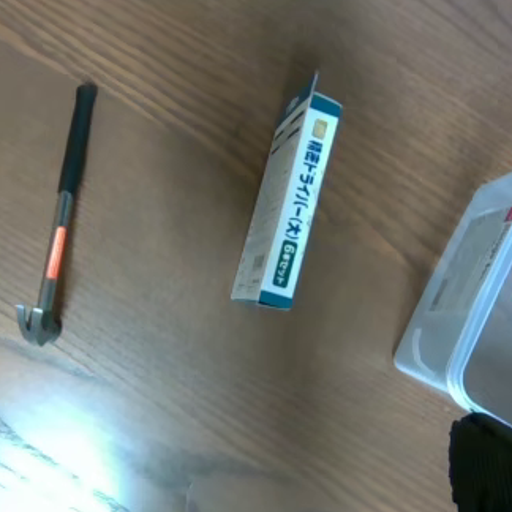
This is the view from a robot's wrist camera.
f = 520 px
Would taping a card over the right half of the image leave the hammer at (38, 320) mostly uncovered? Return JSON. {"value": "yes"}
As seen from the camera, a string stretched from the hammer at (38, 320) to the gripper would run in which direction, left or right? Return JSON. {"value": "right"}
